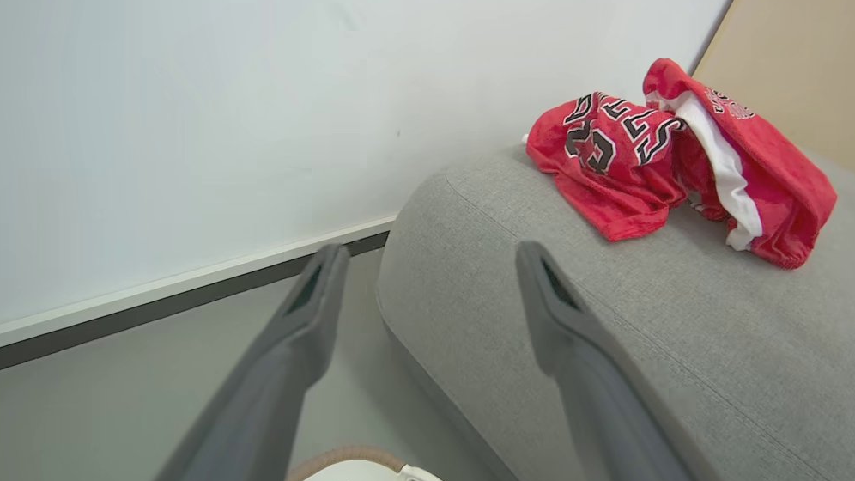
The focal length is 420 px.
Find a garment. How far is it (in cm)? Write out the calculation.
Position in the image: (598, 143)
Edges: (564, 104), (672, 207)
Size in the image = √((672 − 564)² + (207 − 104)²) = 149 px
Physical size ≈ 16.8 cm
Distance = focal length × physical size / size in the image = 420 × 16.8 / 149 = 47.4 cm
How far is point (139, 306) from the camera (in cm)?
58.2
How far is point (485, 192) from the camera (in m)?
0.470
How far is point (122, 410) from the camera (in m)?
0.503
